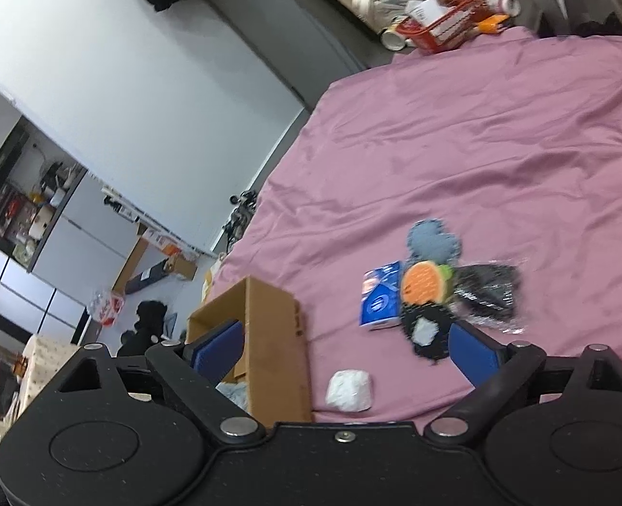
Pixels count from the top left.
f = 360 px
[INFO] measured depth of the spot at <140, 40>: 1.2 metres
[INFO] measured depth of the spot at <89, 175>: 2.1 metres
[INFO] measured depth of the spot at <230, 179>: 1.6 metres
